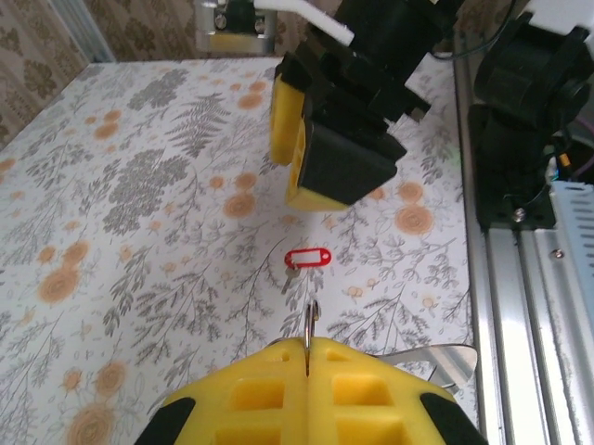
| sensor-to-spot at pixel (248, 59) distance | 65.6 cm. |
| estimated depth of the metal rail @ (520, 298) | 32.2 cm. |
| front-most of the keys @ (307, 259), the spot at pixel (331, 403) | The spot at pixel (331, 403). |
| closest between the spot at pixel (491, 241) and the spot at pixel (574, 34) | The spot at pixel (574, 34). |
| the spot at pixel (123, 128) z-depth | 57.8 cm. |
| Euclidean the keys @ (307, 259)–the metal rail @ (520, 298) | 20.0 cm. |
